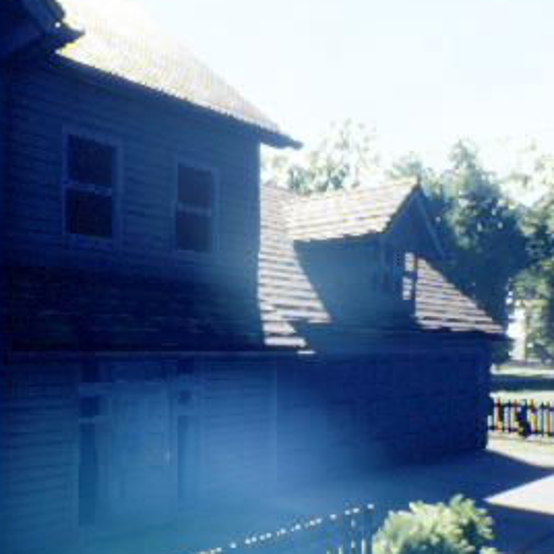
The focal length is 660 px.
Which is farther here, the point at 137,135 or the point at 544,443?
the point at 544,443

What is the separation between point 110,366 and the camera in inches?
399

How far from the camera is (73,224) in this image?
10.4 metres

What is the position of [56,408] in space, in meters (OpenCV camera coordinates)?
(-3.20, 1.93, 9.42)

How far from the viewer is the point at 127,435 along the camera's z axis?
10.3 m

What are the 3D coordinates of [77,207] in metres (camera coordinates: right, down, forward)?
(-3.07, -1.00, 10.40)

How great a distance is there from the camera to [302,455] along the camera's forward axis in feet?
43.9

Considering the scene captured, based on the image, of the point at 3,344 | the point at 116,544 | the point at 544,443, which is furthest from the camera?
the point at 544,443

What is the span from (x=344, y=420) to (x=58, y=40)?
31.3ft

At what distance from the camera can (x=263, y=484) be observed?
1240 cm

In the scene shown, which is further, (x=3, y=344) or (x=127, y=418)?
(x=127, y=418)

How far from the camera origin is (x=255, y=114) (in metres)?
13.3

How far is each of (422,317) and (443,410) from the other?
8.91ft

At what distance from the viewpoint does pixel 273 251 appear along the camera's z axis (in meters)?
15.8

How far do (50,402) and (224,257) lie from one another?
4.14 m

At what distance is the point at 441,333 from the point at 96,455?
9.79 m

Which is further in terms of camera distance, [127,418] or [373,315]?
[373,315]

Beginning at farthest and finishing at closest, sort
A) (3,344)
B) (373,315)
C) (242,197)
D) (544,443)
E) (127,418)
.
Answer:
(544,443), (373,315), (242,197), (127,418), (3,344)

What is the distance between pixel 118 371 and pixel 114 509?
18.5 feet

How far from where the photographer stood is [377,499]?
1245cm

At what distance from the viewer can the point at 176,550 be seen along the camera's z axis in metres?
9.06

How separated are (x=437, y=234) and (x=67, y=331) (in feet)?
36.1

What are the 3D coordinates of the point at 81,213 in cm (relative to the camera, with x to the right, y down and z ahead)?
(-305, -92, 1053)
